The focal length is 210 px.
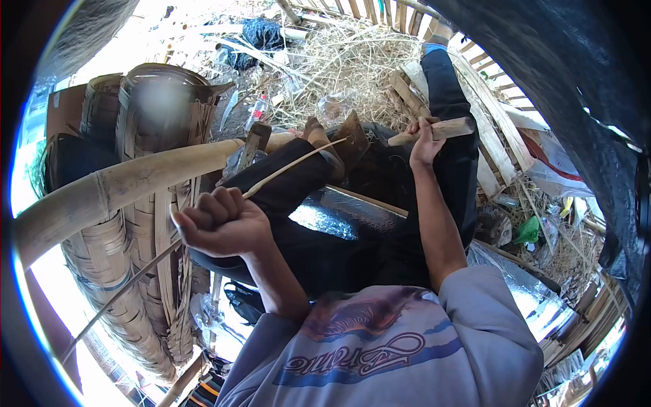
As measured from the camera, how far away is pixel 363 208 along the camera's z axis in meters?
0.539

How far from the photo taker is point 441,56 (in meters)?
0.506

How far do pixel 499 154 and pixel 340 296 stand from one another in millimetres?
758

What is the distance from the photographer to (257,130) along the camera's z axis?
53.0 centimetres

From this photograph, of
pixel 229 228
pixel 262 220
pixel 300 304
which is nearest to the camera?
pixel 229 228

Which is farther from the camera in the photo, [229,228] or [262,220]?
[262,220]

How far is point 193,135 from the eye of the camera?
0.455 metres

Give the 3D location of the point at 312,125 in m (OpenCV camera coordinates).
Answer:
(-0.067, -0.237, 0.630)

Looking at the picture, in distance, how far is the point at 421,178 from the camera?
0.405 metres

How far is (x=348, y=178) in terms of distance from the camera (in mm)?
762

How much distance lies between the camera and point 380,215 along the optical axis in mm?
540

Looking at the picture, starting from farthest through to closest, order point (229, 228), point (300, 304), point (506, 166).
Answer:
point (506, 166), point (300, 304), point (229, 228)

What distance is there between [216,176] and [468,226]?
74.9 centimetres

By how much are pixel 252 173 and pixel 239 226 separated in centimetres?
19.3

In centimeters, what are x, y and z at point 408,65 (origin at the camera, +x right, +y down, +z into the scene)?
(28.5, -50.8, 62.8)

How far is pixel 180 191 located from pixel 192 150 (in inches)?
5.93

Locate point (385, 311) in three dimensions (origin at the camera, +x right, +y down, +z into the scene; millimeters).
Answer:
(80, 171, 280)

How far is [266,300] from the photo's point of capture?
281mm

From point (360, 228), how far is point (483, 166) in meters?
0.514

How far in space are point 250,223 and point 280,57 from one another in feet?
3.821

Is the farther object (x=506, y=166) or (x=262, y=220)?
(x=506, y=166)

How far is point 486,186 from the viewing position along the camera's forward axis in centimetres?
60.5

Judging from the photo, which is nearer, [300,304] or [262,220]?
[262,220]
